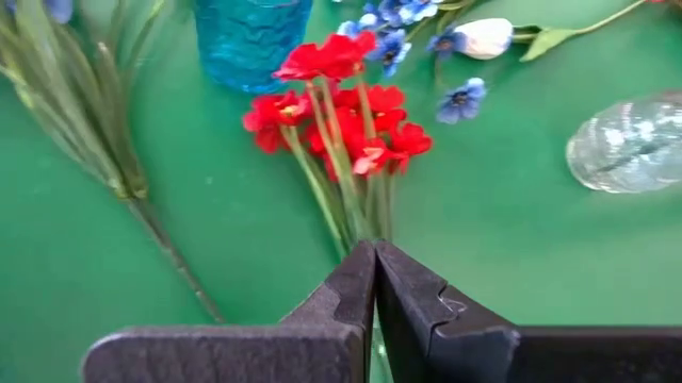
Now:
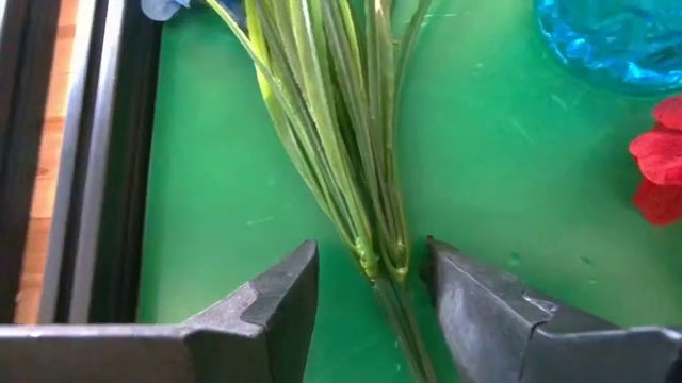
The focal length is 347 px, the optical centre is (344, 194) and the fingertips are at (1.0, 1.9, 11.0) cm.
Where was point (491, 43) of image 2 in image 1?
[181, 75]
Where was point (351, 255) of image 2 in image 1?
[109, 189]
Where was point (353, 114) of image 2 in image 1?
[96, 112]
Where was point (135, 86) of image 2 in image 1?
out of view
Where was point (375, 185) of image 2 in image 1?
[118, 150]
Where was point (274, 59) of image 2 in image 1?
[33, 84]
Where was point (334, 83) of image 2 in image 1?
[81, 97]
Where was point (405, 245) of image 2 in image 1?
[143, 179]
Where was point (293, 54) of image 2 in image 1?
[47, 81]
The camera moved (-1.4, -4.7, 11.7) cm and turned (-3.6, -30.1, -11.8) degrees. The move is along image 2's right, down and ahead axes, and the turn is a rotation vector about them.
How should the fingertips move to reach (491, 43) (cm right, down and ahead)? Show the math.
Match in image 1: (181, 75)
Lens distortion: small
With the camera's turn undone = (181, 75) rotated by (3.6, 30.1, 11.8) degrees = (399, 49)
Parallax in x = 399 - 491 = -92 px
Pixels from centre = 399 - 344 = 55 px
Depth = (focal length × move right - pixels from centre × move ahead) / parallax = (347 × (-1.4) - 55 × 11.7) / (-92) = (-485.8 - 643.5) / (-92) = -1129.3 / (-92) = 12.3 cm
Right of the camera ≈ 5.3 cm
Down from the camera ≈ -5.5 cm
From the fingertips = (right, down, depth) - fingertips = (5.3, -5.5, 12.3) - (1.0, 1.9, 11.0) = (4.3, -7.4, 1.3) cm
If I closed now, would that point be between the fingertips? no
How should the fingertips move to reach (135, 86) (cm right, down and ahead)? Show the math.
Match in image 1: out of view, so can't triangulate
Depth by eye ≈ 13.1 cm
Right of the camera = (x - centre x) × depth / focal length = (135 - 344) × 13.1 / 347 = -7.9 cm
Down from the camera = (y - centre y) × depth / focal length = (86 - 194) × 13.1 / 347 = -4.1 cm
From the fingertips = (right, down, depth) - fingertips = (-7.9, -4.1, 13.1) - (1.0, 1.9, 11.0) = (-8.9, -6.0, 2.1) cm
If I closed now, would that point be between the fingertips? no
